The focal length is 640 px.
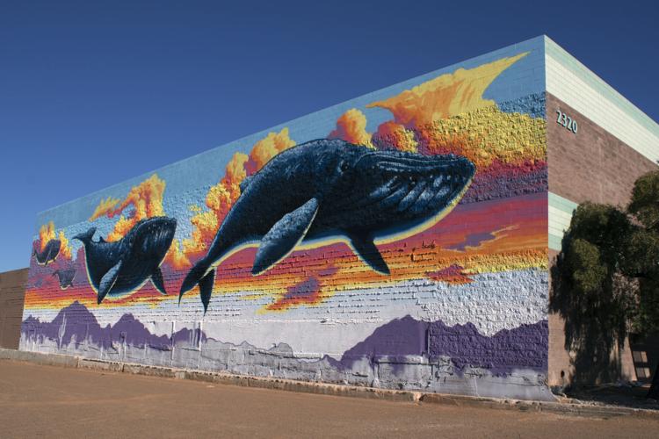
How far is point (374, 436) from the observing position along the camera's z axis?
825cm

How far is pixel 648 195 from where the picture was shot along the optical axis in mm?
11328

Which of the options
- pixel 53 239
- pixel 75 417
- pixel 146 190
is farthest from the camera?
pixel 53 239

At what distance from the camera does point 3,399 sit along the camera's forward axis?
12008 millimetres

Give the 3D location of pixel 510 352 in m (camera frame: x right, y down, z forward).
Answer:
(3.41, 2.52, 12.01)

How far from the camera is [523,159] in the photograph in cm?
1265

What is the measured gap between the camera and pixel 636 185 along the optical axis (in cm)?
1166

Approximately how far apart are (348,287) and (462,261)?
3226 millimetres

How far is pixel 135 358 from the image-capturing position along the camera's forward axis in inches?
872

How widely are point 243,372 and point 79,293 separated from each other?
39.1 feet

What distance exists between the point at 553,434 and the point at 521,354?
10.7 ft

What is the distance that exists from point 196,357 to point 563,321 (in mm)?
11539

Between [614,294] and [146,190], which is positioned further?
[146,190]

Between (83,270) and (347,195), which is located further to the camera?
(83,270)

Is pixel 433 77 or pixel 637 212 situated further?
pixel 433 77

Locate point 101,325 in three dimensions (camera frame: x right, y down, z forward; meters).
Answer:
(-8.78, 4.08, 24.47)

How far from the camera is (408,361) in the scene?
13.6m

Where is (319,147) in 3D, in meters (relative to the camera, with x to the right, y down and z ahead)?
(-0.27, -1.92, 16.83)

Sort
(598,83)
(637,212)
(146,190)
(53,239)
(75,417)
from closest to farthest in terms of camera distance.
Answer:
(75,417) < (637,212) < (598,83) < (146,190) < (53,239)

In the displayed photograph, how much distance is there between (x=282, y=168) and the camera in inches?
700

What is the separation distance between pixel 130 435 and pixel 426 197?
8195 millimetres

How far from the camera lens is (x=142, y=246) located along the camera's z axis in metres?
23.2

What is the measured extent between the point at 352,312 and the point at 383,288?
42.0 inches
